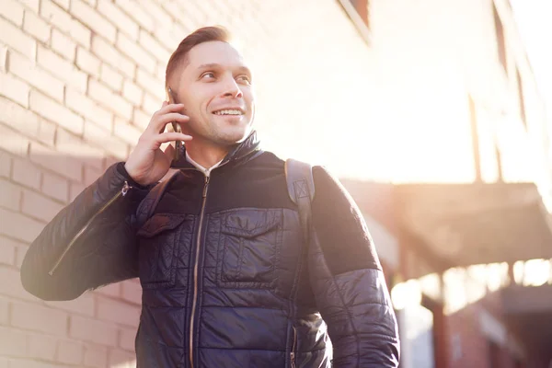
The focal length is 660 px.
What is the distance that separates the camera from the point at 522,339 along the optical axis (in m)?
22.0

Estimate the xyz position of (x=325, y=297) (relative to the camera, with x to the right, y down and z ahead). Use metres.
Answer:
(0.16, 0.38, 2.21)

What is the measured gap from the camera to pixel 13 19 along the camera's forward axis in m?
2.88

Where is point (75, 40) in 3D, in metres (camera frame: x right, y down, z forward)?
(-1.00, -0.71, 3.29)

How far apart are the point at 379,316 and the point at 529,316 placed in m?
18.5

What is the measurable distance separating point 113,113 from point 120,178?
1.23 m

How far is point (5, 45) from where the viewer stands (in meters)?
2.82

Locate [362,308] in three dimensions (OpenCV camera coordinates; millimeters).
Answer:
(281, 403, 2137)

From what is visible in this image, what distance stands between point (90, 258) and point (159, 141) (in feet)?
1.69

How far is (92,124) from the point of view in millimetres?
3342

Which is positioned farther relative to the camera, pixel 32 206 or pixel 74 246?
pixel 32 206

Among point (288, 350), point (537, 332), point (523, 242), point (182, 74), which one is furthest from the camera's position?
point (537, 332)

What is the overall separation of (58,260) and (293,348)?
2.91ft

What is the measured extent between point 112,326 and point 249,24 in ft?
9.40

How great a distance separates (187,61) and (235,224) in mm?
805

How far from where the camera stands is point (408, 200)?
29.2 ft

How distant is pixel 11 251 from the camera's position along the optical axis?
109 inches

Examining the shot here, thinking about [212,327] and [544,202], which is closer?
[212,327]

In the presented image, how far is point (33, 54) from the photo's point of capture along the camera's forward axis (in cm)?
299

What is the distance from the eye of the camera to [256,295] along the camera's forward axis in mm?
2211

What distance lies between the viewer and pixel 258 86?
5.23 metres

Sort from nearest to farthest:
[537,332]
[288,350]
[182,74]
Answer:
[288,350] → [182,74] → [537,332]
